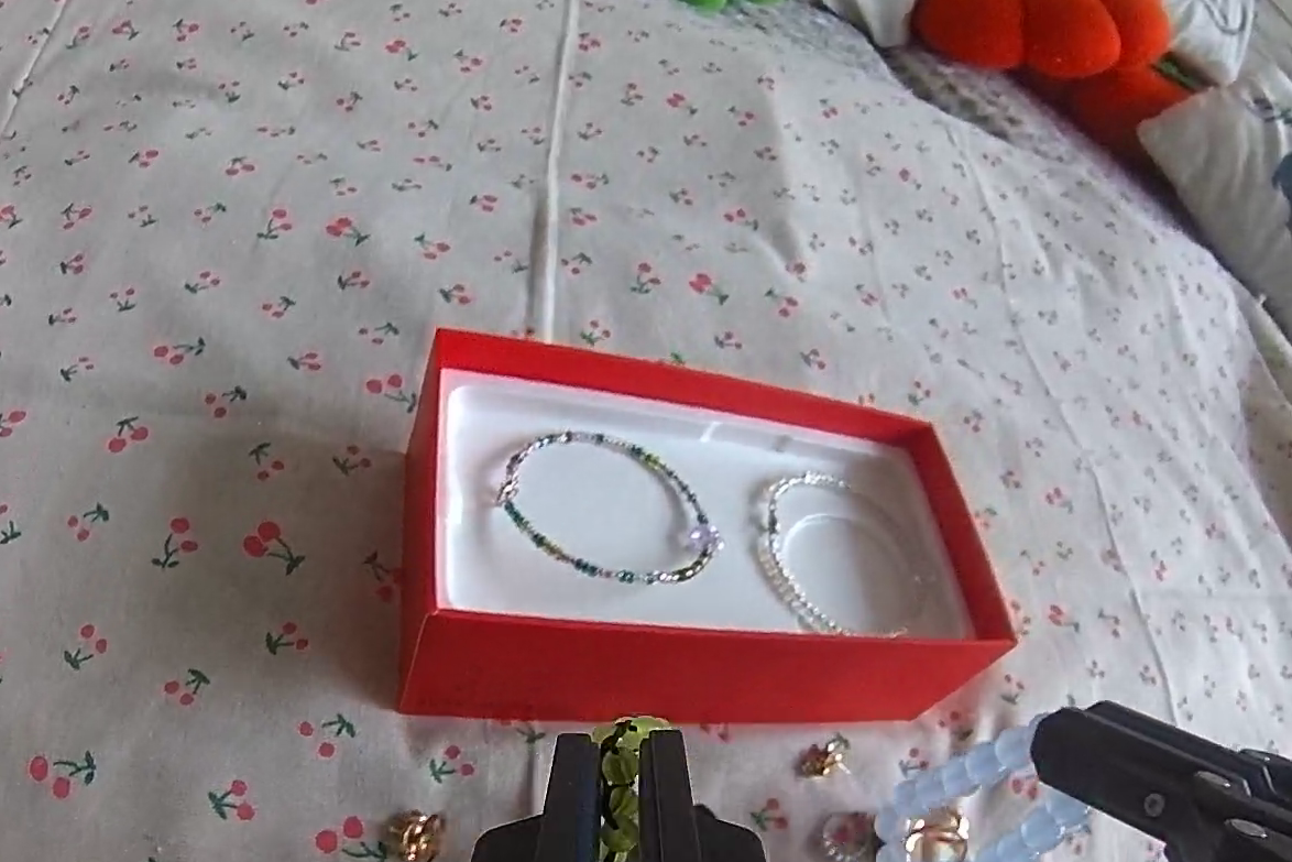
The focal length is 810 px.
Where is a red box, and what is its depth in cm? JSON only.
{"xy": [467, 665], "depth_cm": 19.4}
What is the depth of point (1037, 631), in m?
0.314
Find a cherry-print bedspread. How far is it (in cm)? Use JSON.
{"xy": [119, 232], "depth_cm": 26.7}
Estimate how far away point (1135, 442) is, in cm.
43.3
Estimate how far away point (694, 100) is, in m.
0.421
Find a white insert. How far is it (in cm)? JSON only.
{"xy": [877, 570], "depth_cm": 26.4}
